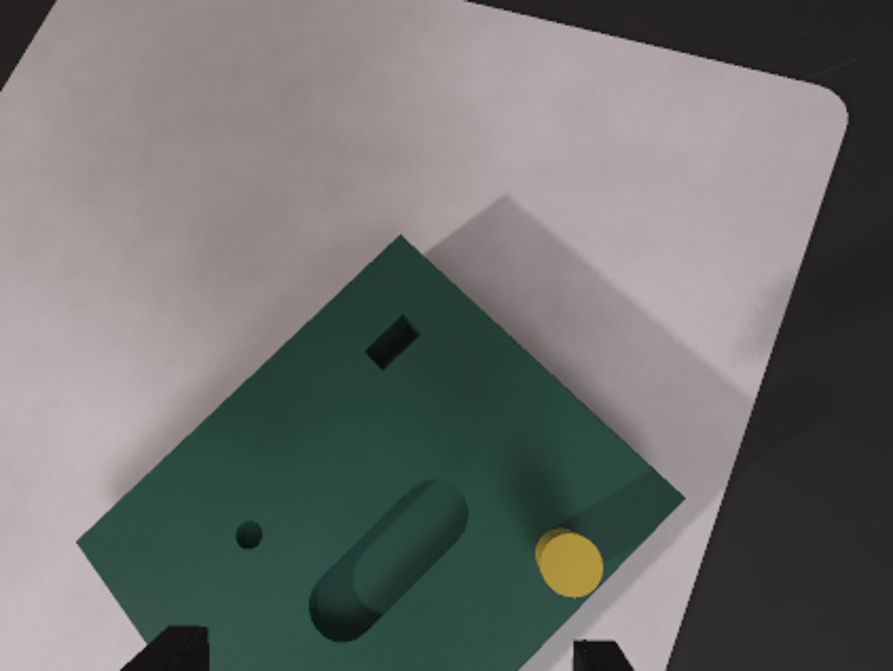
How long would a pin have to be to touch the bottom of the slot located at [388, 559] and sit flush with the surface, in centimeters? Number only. 0.7
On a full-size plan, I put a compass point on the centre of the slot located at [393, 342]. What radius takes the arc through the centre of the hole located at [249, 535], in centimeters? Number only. 7.0
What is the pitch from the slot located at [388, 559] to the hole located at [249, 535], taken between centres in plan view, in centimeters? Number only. 4.2
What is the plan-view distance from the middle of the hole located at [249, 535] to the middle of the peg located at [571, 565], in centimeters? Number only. 8.9
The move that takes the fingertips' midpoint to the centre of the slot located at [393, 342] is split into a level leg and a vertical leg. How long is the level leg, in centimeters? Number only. 7.6
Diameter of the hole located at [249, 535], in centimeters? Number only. 0.8
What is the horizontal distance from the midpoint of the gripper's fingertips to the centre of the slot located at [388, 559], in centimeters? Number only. 1.8
